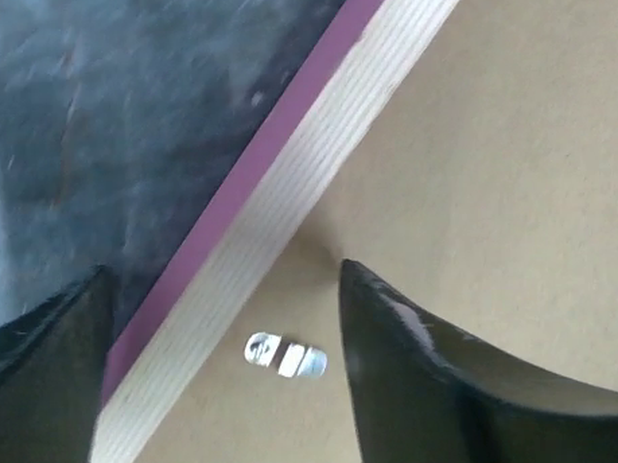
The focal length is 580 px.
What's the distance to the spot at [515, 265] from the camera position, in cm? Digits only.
18.9
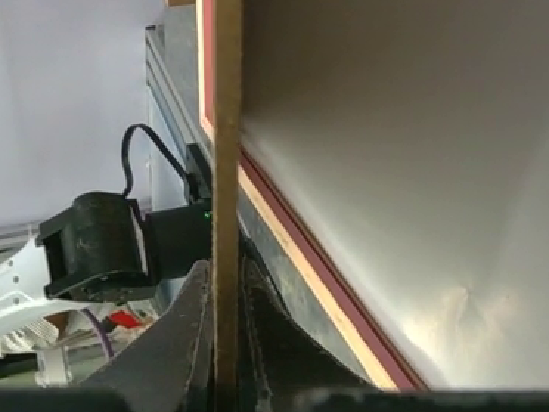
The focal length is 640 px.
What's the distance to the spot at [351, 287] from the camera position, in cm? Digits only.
34.2
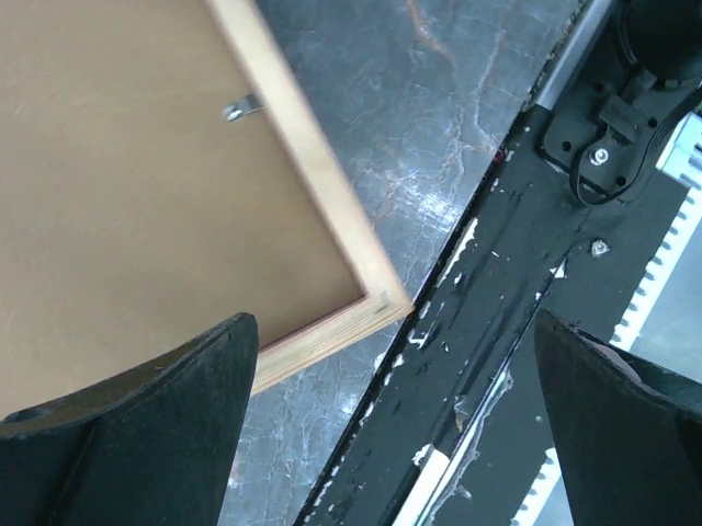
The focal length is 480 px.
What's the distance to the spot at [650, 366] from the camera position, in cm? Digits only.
9.1
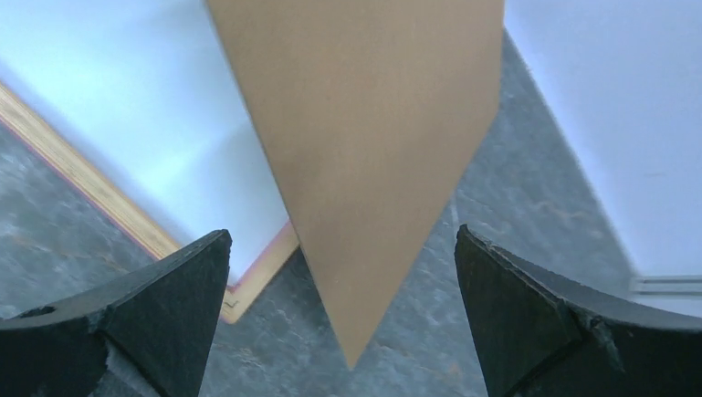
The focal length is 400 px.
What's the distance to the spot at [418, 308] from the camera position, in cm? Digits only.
39.6
